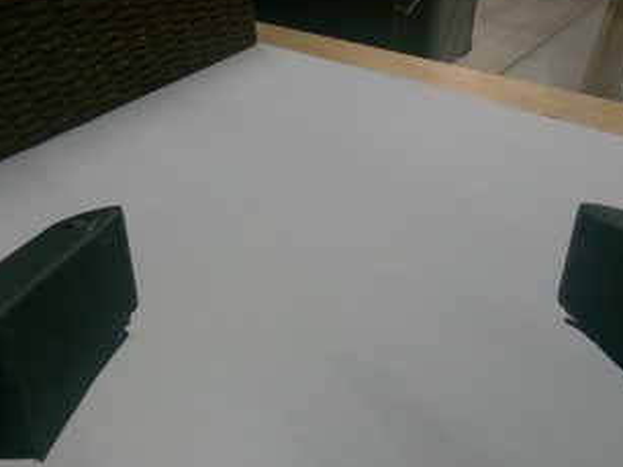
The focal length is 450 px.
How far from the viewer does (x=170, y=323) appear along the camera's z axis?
0.252 metres

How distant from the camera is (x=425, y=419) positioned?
0.197 metres

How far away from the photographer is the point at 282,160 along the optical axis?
36.7 centimetres

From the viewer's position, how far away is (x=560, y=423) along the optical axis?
0.189 metres

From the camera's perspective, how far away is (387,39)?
1.572 m

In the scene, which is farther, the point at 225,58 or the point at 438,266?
the point at 225,58

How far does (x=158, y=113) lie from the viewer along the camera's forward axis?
17.71 inches

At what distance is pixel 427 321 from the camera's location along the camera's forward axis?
0.236 m

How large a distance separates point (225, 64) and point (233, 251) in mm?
328

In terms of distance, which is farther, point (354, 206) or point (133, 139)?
point (133, 139)

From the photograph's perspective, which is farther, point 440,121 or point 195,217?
point 440,121

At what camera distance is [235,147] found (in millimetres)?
388

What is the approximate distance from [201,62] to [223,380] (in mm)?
410

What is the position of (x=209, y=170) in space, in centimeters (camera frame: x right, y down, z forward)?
(-8.4, -5.2, 36.5)

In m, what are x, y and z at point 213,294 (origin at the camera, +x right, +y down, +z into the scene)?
(-0.058, 0.036, 0.265)

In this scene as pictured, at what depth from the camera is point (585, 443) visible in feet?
0.597

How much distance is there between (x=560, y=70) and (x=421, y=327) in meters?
2.148

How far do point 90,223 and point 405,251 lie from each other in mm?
221

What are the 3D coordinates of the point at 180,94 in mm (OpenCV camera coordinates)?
(-141, -150, 478)

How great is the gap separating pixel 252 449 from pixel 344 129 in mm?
277

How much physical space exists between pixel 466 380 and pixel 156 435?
0.147 meters

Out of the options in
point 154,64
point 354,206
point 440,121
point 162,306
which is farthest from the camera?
point 154,64

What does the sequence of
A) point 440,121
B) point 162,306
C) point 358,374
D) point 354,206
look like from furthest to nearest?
point 440,121 → point 354,206 → point 162,306 → point 358,374
